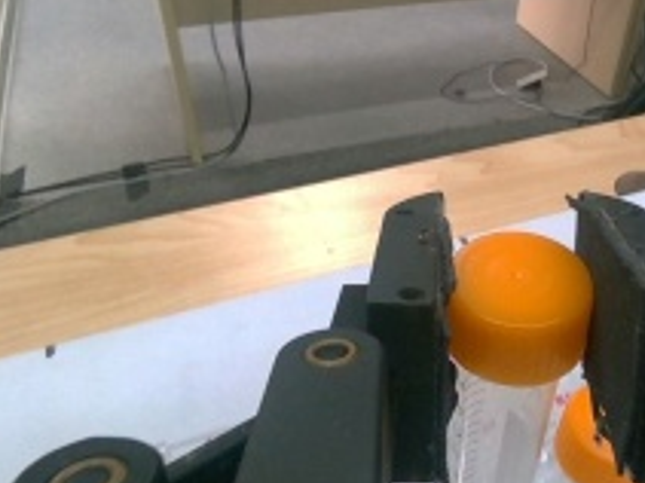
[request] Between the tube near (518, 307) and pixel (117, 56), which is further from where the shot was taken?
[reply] pixel (117, 56)
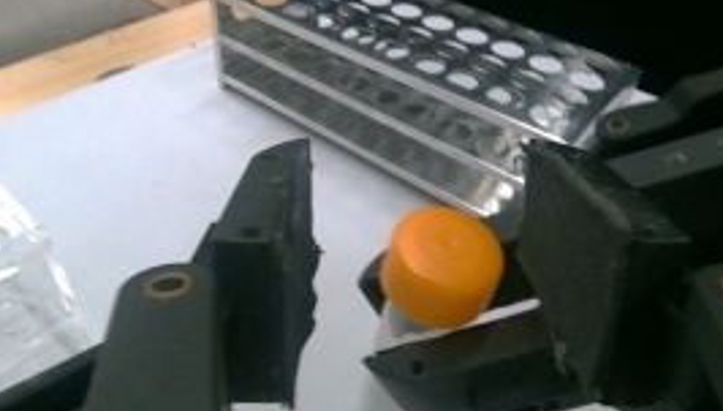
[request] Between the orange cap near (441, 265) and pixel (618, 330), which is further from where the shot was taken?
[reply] orange cap near (441, 265)
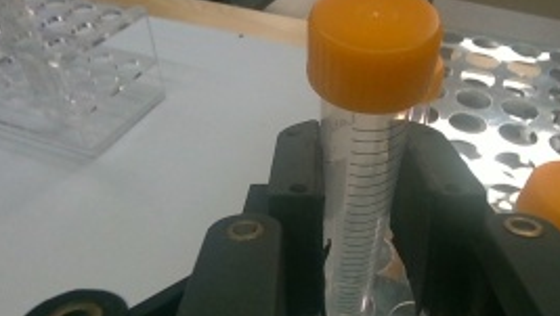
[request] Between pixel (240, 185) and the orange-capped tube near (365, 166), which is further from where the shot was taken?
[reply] pixel (240, 185)
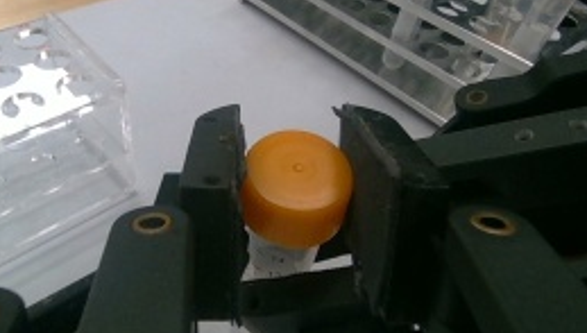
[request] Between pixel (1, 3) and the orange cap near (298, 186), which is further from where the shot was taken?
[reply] pixel (1, 3)
